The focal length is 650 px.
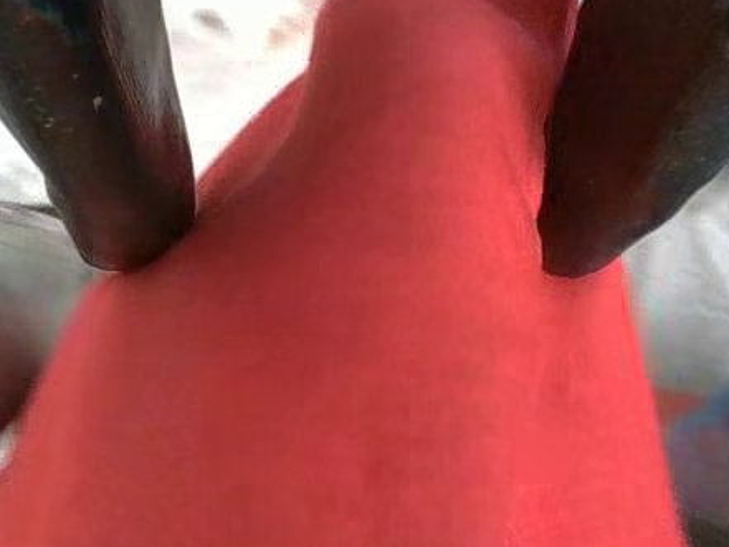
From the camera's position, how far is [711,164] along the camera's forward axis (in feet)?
0.23

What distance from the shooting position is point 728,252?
0.90 metres

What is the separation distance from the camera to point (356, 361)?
63 mm

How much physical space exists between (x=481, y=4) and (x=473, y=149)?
0.02 m

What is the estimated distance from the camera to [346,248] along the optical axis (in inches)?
2.69

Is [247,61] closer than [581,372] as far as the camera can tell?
No

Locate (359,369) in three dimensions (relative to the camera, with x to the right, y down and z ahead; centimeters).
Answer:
(-0.1, 0.9, 6.3)

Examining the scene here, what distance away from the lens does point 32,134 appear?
5.8 centimetres

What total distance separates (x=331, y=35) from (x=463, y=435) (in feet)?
0.19

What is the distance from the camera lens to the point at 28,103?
0.05m

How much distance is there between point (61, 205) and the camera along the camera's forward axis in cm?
6.9

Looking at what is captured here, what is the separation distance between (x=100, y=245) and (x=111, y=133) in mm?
21

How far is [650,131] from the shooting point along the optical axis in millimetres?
66

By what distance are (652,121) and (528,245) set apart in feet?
0.07

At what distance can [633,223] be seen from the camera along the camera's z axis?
8.1cm

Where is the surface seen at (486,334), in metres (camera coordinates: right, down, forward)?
(0.013, 0.006, 0.069)

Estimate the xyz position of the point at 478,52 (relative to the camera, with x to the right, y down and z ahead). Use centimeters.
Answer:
(1.3, -2.5, 7.5)

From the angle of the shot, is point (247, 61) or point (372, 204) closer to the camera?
point (372, 204)

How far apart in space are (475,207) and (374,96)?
17mm
